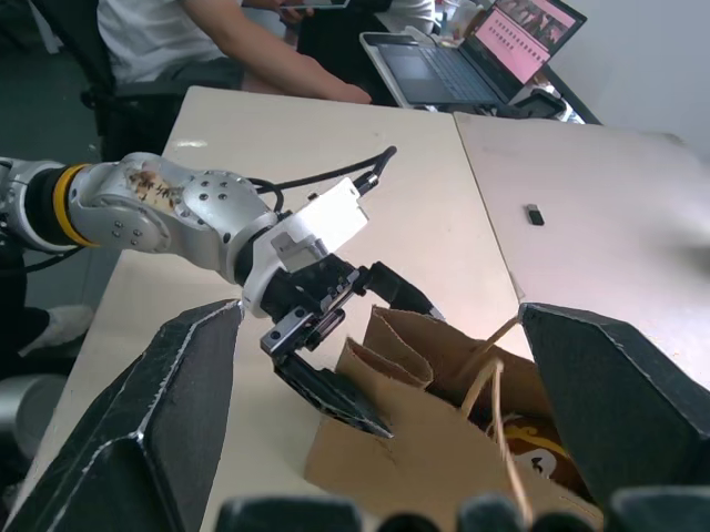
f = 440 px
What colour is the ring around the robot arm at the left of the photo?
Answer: Yellow
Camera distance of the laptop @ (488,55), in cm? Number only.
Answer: 103.1
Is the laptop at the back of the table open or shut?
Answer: Open
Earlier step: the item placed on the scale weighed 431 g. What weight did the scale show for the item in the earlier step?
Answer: 431 g
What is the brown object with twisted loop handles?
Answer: A paper bag
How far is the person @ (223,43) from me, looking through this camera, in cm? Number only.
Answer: 81.0
